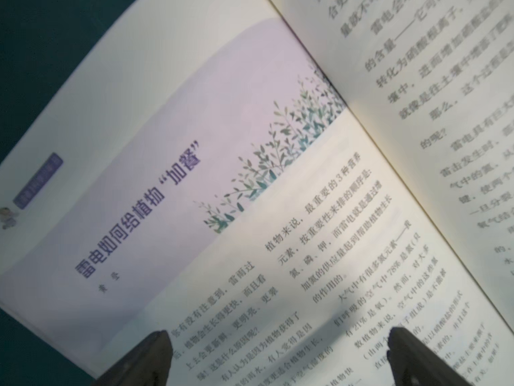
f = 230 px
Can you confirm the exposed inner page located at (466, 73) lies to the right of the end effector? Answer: Yes
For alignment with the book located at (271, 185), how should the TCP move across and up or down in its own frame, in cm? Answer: Left by 0.4 cm, up by 4.6 cm.
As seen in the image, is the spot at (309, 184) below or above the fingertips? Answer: Above.
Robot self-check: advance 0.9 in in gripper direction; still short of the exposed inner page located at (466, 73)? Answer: Yes
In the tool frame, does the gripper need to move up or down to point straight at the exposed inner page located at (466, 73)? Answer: Up.
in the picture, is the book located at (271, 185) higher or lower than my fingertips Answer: Higher.
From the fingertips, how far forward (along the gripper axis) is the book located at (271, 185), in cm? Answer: 3.0 cm.
